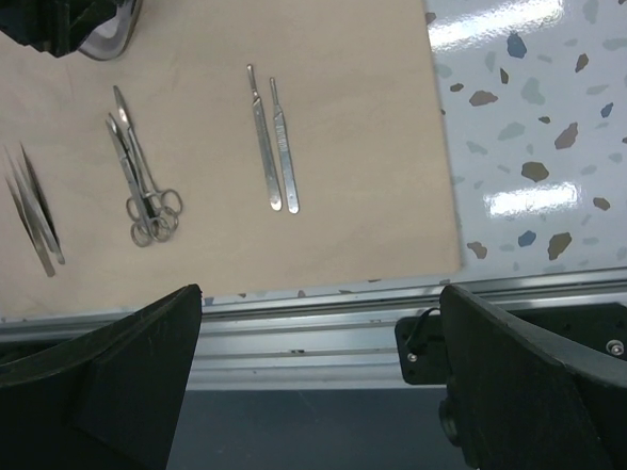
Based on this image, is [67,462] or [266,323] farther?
[266,323]

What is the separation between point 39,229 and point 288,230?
12.86 inches

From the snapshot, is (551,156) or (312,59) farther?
(312,59)

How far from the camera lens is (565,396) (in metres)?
0.07

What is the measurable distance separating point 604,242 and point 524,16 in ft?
0.62

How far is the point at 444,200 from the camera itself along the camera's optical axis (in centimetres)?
36.3

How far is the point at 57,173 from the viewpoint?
1.589 feet

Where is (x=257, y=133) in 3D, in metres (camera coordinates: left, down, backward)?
(0.052, -0.095, -0.398)

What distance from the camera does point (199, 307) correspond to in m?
0.15

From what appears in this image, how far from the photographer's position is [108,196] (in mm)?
471

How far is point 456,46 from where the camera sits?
33.0 cm

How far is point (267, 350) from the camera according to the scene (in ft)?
1.53

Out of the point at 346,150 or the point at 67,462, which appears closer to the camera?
the point at 67,462

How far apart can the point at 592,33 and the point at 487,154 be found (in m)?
0.11

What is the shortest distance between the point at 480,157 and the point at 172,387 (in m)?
0.31

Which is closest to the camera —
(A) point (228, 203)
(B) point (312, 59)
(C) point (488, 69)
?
(C) point (488, 69)

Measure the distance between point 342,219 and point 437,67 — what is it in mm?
152

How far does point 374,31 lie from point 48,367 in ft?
1.12

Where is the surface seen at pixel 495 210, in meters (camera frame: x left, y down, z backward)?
(-0.156, -0.021, -0.355)

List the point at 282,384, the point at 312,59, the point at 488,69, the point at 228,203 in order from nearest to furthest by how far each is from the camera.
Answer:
the point at 488,69 < the point at 312,59 < the point at 228,203 < the point at 282,384

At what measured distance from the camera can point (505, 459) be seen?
9.4 cm

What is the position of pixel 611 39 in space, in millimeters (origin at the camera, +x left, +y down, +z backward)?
(-216, -141, -298)

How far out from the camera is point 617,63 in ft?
0.99
